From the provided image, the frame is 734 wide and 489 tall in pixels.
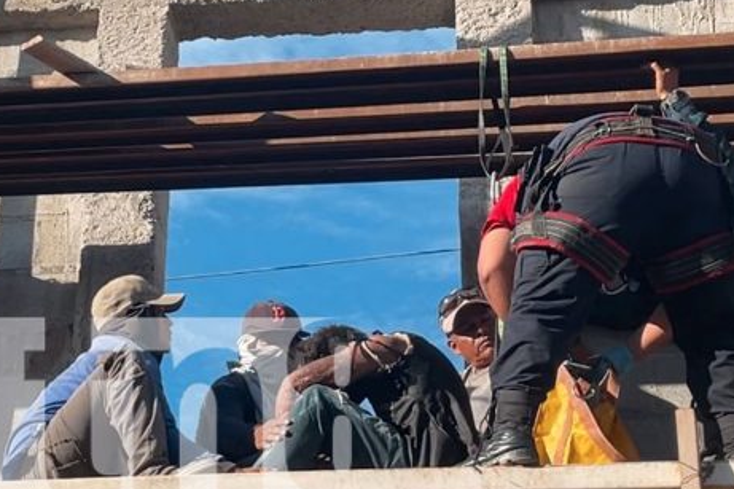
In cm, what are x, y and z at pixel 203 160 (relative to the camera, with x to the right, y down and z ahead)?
(-76, -39, 814)

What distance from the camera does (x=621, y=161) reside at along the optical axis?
6.24 m

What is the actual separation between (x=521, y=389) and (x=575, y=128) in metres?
1.07

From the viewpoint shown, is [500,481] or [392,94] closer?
[500,481]

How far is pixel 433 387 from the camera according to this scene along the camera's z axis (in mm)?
6644

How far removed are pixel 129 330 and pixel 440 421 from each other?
123 cm

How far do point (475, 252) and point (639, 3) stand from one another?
172 centimetres

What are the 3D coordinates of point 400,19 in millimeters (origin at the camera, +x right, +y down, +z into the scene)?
(179, -1203, 9437)

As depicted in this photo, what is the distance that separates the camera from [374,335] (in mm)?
6818

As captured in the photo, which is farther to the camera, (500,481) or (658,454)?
(658,454)

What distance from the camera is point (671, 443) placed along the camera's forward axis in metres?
7.81

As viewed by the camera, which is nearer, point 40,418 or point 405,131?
point 40,418

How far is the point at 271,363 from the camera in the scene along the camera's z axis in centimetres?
705

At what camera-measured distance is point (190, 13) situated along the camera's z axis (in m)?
9.35

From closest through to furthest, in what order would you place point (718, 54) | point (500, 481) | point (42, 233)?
1. point (500, 481)
2. point (718, 54)
3. point (42, 233)

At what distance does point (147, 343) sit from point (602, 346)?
175 centimetres

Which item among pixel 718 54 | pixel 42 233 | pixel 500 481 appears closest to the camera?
pixel 500 481

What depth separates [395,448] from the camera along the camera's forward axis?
21.1ft

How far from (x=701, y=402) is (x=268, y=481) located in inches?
68.7

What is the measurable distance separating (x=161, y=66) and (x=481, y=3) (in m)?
1.68

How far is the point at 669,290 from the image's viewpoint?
21.1 feet

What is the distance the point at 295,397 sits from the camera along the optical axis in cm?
669

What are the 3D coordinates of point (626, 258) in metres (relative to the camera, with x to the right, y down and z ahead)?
(0.92, 0.05, 6.24)
